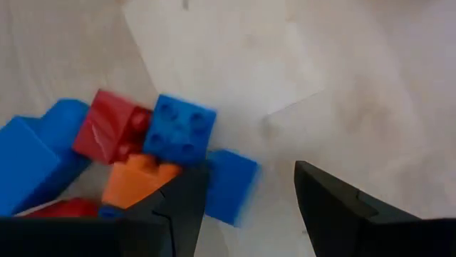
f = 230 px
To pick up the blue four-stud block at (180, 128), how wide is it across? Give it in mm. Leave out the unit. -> 31
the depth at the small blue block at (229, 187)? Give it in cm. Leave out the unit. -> 11.0
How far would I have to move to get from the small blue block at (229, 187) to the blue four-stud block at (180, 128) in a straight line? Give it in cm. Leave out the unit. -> 3.9
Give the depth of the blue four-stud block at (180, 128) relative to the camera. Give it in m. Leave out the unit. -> 0.120
